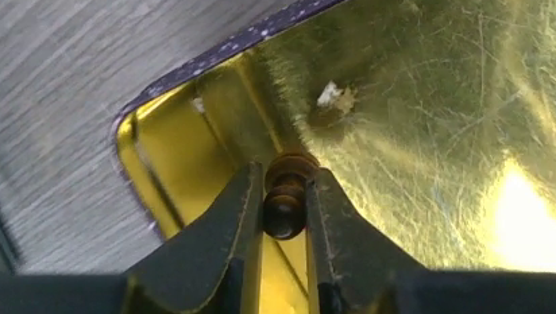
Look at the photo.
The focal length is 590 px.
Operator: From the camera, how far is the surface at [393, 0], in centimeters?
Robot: approx. 15.7 cm
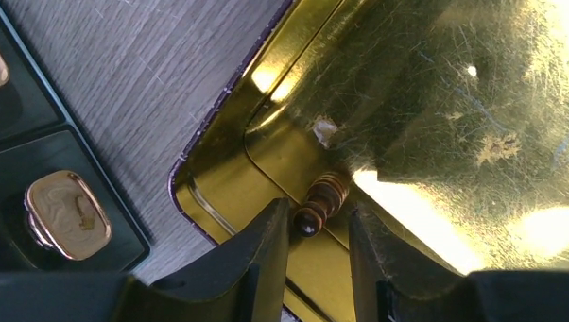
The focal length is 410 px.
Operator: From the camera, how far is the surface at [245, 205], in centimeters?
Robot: approx. 15.3 cm
